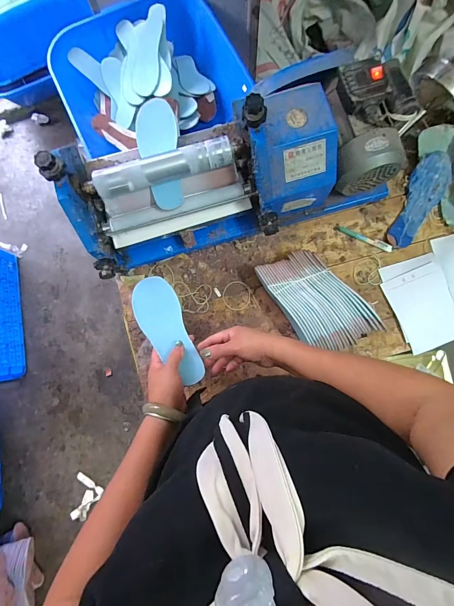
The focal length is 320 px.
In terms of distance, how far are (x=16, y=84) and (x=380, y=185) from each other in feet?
5.412

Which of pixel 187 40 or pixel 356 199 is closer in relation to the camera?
pixel 356 199

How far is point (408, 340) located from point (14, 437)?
1.555 metres

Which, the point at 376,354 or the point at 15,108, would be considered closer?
the point at 376,354

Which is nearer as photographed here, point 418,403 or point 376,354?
point 418,403

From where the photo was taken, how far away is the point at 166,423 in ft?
1.447

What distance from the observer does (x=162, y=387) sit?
0.470 meters

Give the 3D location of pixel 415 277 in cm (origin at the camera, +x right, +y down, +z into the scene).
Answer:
(42.5, -5.8, 70.9)

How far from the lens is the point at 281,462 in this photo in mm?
200

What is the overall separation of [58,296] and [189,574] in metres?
1.506

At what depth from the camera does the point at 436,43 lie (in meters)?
0.941

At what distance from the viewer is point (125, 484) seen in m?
0.395

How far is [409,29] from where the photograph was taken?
92.7 centimetres

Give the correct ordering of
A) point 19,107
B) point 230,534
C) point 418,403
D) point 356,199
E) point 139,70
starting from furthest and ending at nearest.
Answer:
point 19,107 → point 139,70 → point 356,199 → point 418,403 → point 230,534

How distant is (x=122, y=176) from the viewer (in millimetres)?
582

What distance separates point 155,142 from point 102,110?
600 millimetres

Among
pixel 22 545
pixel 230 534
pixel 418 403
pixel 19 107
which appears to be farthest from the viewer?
pixel 19 107

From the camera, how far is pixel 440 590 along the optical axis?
0.446 feet

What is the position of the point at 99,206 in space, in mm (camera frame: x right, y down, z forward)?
(-262, -198, 648)

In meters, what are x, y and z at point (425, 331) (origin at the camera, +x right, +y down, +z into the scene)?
(0.441, 0.062, 0.698)

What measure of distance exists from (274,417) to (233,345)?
19.4cm

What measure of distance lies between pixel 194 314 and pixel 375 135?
511mm

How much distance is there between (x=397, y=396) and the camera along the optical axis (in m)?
0.366
